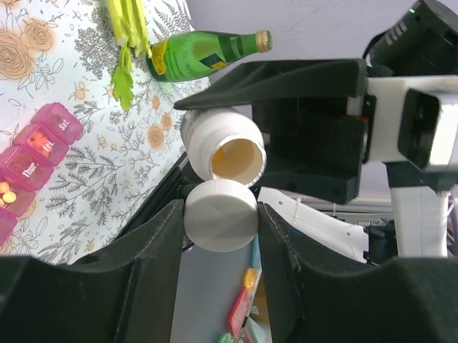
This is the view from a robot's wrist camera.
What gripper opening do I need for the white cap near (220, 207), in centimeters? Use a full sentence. Edge to edge, the white cap near (220, 207) spans 3.6 centimeters.
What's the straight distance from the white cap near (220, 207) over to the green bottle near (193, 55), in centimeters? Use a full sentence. The estimated distance from the green bottle near (193, 55) to the white cap near (220, 207) is 32.0 centimeters.
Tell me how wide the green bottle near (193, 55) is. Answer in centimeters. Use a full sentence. The real width of the green bottle near (193, 55) is roughly 5.6 centimeters.
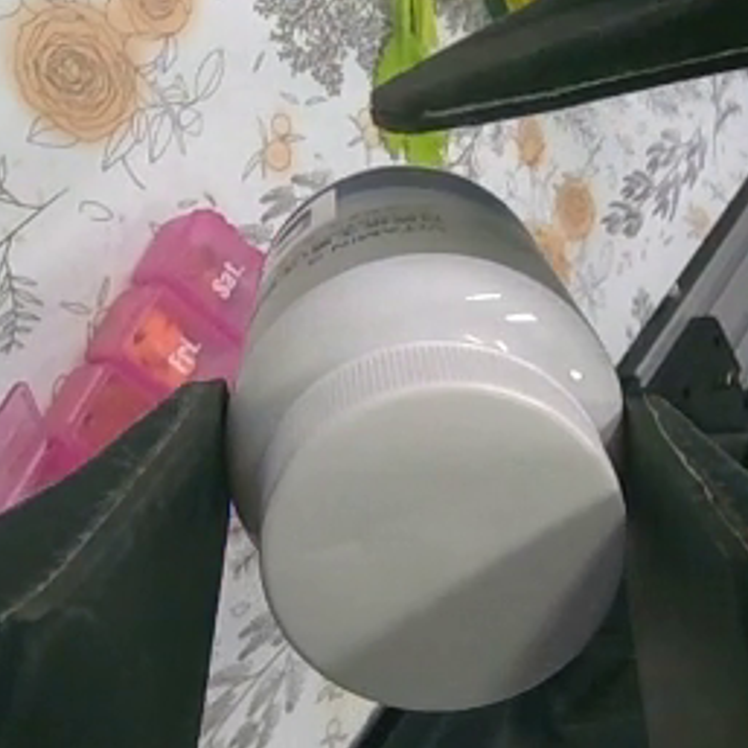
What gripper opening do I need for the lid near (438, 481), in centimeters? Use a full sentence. Edge to edge, the lid near (438, 481) spans 3.8 centimeters.
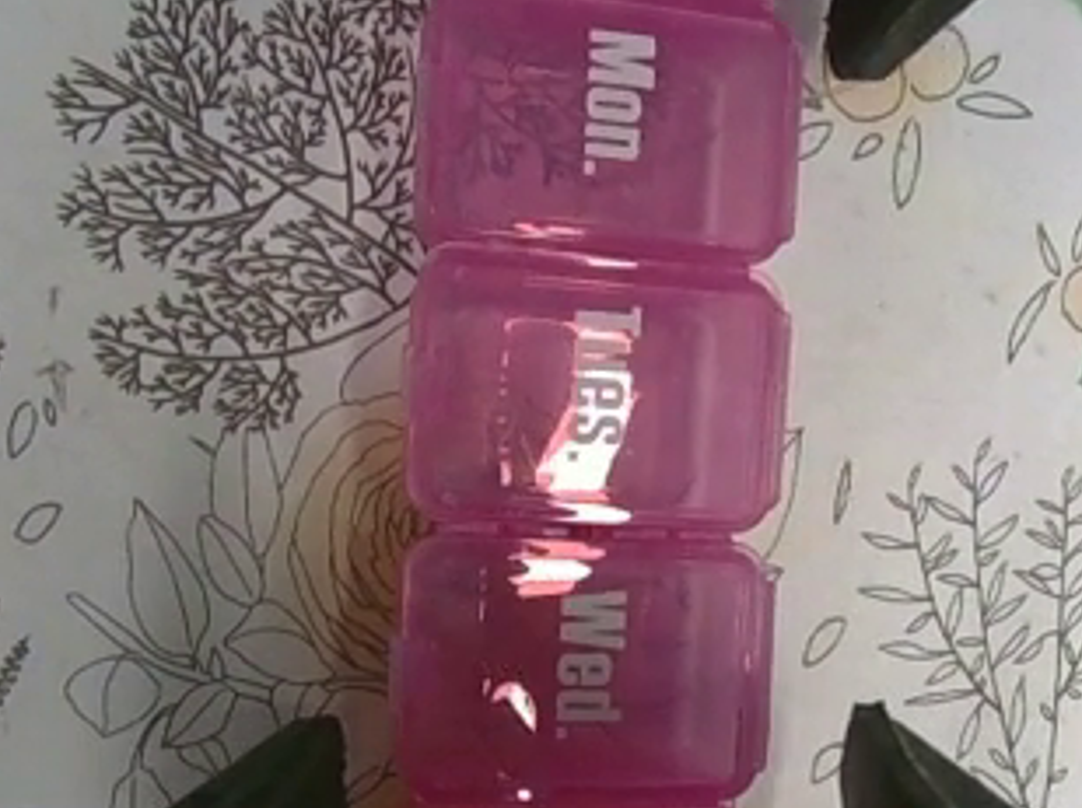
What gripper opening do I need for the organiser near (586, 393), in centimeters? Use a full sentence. Edge to edge, the organiser near (586, 393) spans 2.7 centimeters.
